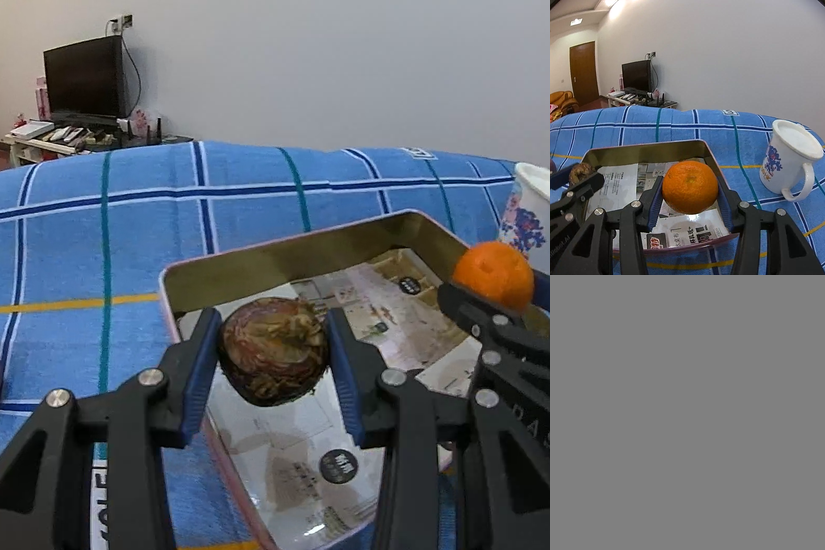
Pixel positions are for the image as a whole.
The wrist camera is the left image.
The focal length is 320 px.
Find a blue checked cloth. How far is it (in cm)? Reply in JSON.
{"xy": [73, 245], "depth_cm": 20.6}
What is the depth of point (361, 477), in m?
0.116
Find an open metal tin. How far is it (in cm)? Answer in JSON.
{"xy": [282, 253], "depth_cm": 19.9}
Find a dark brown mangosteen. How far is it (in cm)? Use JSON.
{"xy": [274, 358], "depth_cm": 9.7}
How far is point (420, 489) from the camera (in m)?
0.041
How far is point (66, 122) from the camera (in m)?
1.583
